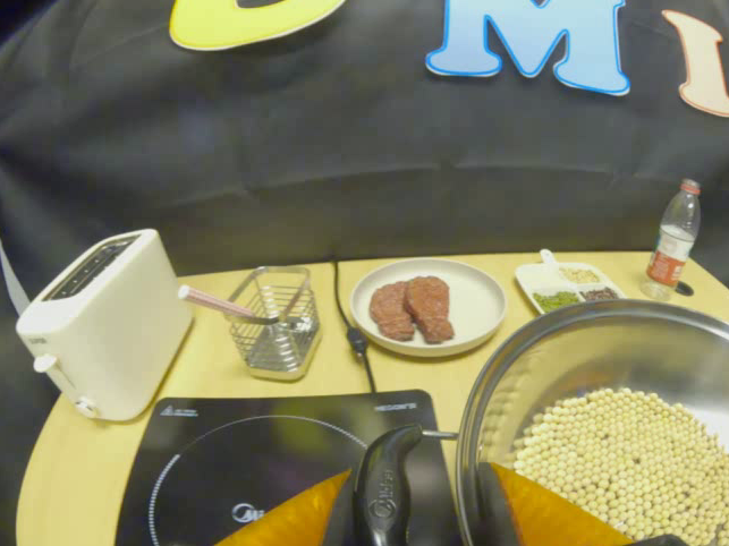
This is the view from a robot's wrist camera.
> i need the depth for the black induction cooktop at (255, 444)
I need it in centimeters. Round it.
26 cm
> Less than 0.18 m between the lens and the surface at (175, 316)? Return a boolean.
false
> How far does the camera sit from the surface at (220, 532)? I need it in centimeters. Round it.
18 cm
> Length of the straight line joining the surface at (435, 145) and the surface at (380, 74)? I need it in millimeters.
144 mm
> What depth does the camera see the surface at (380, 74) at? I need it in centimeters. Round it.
43 cm
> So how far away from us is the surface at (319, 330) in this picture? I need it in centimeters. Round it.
42 cm
